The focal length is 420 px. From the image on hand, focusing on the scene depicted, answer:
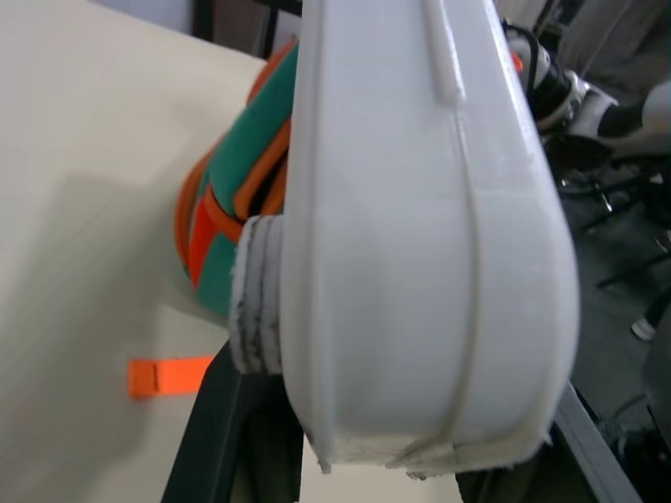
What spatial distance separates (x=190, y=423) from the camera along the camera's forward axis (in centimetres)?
6.1

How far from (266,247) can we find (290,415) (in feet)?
0.093

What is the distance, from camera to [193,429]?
6.0cm

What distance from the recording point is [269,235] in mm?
62

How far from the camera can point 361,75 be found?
0.061m

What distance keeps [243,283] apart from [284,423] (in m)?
0.025

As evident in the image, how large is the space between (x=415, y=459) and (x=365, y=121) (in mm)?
53

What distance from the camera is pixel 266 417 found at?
0.065m

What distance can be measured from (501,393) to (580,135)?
403mm

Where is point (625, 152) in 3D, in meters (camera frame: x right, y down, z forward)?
(0.271, -0.095, 0.382)

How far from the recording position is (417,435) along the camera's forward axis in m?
0.061

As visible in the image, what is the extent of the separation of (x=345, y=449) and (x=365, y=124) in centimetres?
4.8

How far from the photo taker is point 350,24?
6.4 cm

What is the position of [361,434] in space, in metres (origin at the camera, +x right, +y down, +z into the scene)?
(0.004, 0.027, 0.061)

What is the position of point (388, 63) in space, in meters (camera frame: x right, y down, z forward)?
(0.008, -0.029, 0.062)

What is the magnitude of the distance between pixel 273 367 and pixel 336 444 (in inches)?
0.59

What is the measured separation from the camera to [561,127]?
377mm

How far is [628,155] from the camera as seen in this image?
384mm
